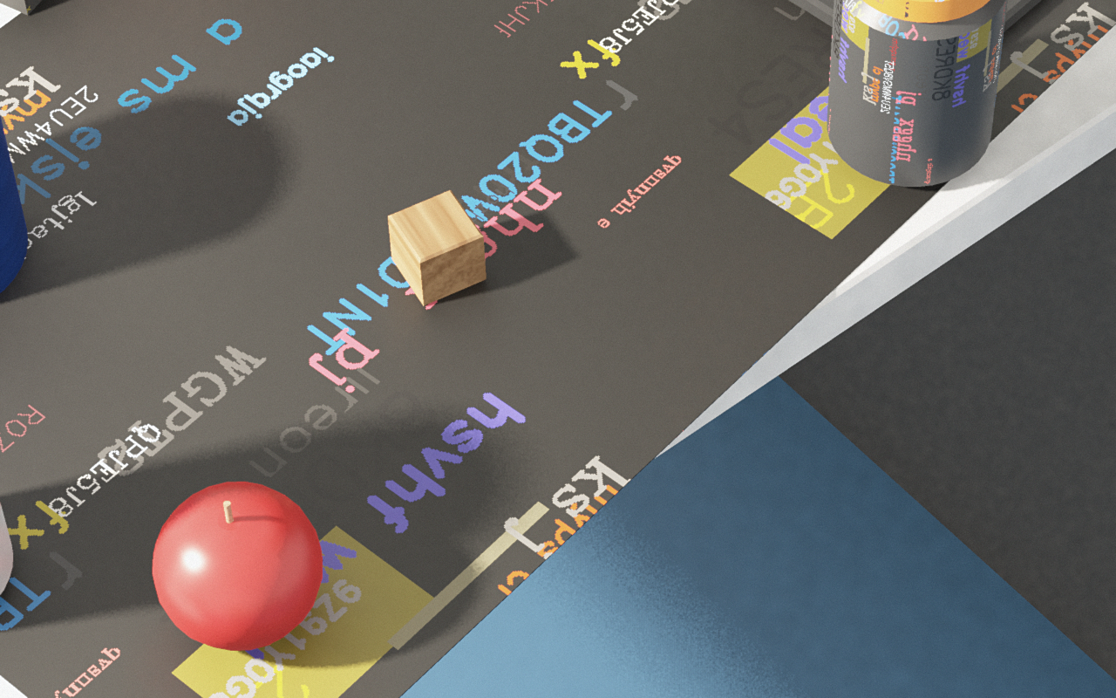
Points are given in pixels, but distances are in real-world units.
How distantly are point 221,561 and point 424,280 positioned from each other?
17.5 centimetres

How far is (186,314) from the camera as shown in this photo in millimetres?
1259

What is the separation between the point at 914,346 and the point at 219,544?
1.042 meters

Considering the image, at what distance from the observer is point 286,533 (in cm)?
112.9

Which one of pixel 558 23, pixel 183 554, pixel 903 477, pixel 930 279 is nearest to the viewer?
pixel 183 554

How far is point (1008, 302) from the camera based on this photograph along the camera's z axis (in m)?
1.973

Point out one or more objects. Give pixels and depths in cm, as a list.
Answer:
- cube (437, 247): 124.1 cm

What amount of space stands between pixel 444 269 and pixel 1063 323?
0.771 m

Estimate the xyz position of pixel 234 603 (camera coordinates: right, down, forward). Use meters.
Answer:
(-0.114, 0.089, 1.121)

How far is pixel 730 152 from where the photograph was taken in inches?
51.44

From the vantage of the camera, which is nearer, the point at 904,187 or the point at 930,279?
the point at 904,187

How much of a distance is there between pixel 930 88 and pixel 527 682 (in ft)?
3.139

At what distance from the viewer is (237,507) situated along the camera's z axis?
1131mm

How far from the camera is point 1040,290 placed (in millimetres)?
1936

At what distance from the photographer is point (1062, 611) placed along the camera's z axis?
2124 millimetres

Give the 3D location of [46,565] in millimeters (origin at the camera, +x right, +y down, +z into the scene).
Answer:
(-190, 80, 1185)

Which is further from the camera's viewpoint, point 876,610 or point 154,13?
point 876,610

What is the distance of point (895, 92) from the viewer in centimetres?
124.4
